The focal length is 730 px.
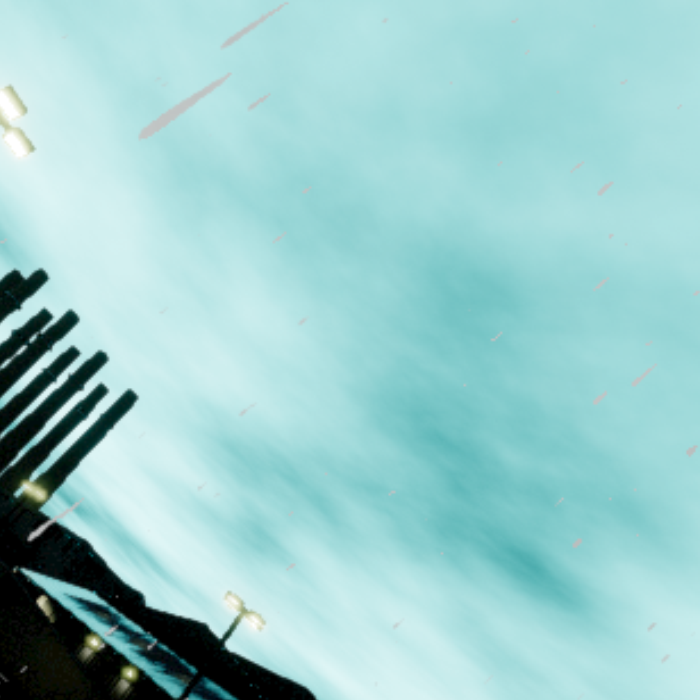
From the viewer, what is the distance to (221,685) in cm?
4418

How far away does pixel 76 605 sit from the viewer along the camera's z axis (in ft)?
154

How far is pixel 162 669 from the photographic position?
136ft

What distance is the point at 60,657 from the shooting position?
120 ft

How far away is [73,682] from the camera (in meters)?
37.3
